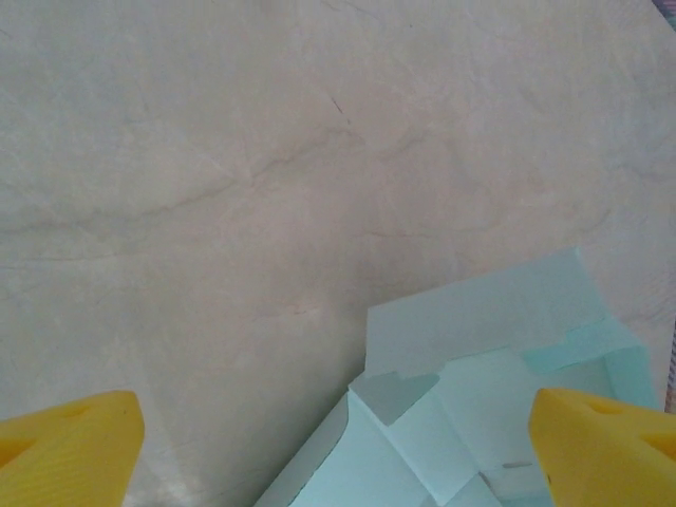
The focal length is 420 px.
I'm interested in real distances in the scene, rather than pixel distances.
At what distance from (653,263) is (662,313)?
0.260 feet

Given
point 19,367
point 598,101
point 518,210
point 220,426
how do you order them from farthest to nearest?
point 598,101 > point 518,210 > point 220,426 > point 19,367

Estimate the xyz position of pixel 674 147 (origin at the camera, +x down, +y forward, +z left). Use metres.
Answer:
(-0.136, 0.520, -0.434)

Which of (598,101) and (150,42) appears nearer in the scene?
(150,42)

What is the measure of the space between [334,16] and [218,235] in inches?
5.35

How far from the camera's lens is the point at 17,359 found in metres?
0.155

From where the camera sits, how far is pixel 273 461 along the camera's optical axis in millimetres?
220

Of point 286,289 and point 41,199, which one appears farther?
point 286,289

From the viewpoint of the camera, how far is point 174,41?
0.180 meters

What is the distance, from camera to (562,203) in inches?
14.70

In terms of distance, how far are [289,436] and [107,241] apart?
138mm

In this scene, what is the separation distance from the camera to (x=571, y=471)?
79mm

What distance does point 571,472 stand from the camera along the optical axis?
7.9cm

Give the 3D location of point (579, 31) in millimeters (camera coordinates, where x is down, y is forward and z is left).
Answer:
(-203, 372, -225)

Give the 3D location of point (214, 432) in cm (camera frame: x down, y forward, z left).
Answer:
(8.7, 20.1, 5.7)

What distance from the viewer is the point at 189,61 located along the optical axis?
0.184 metres

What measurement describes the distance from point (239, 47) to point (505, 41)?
0.722 feet

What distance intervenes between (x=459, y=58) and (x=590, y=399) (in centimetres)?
26.3

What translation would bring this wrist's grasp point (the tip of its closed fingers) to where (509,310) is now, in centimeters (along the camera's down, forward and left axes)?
(-1.1, 8.7, -7.7)

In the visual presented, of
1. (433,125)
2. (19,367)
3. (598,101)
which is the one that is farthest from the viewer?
(598,101)

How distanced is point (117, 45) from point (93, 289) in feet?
0.329

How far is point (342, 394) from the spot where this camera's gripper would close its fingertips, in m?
0.159

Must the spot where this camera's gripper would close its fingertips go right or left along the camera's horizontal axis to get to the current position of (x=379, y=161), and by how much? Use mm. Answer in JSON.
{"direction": "right", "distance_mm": 28}

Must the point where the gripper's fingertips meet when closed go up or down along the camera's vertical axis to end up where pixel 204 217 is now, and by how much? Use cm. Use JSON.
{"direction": "up", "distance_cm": 5.3}

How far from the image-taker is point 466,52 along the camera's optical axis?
288mm

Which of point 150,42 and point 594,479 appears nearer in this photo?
point 594,479

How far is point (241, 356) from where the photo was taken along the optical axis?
206mm
